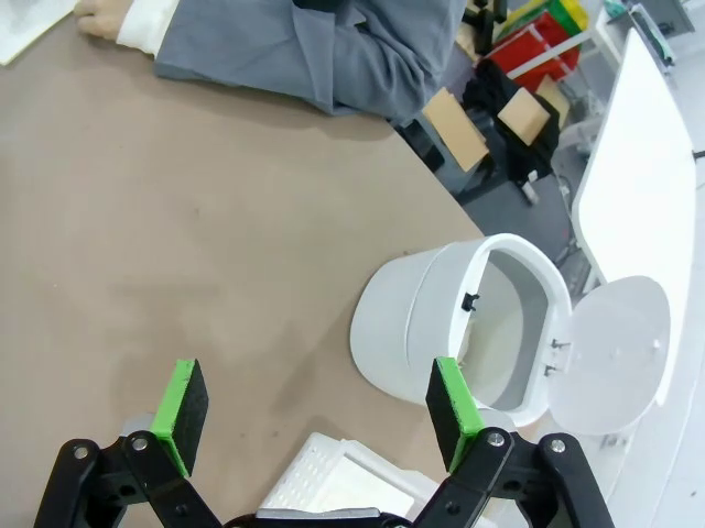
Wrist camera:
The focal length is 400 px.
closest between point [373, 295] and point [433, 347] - Point [433, 347]
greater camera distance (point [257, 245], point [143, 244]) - Point [257, 245]
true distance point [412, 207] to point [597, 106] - 2.347 metres
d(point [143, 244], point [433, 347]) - 0.225 metres
